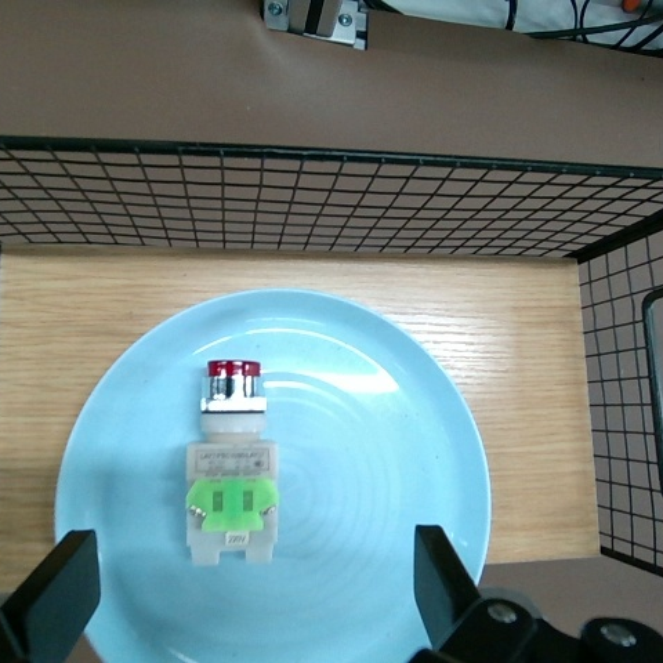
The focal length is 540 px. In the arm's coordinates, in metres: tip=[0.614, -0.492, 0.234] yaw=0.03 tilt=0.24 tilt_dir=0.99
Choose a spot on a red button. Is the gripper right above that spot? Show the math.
Red button: pixel (229, 463)
Where the gripper would land: (249, 504)
Offset right in the image ≈ -0.008 m
Offset up in the image ≈ 0.016 m
Image right, in the arm's axes = (cos(yaw), sin(yaw)) = (cos(0.03), sin(0.03)) = (1.000, 0.030)
Image up, in the arm's axes = (-sin(yaw), cos(yaw)) = (-0.030, 1.000)
Move = offset right · image right + offset up · image up = -0.008 · (1.000, 0.030) + 0.016 · (-0.030, 1.000) = (-0.008, 0.016) m
New position = tip + move = (0.614, -0.492) + (-0.008, 0.016) = (0.606, -0.476) m
Length of the move = √((-0.008)² + 0.016²) = 0.018 m
Lined up (within 0.02 m)? 0.018 < 0.02, so yes
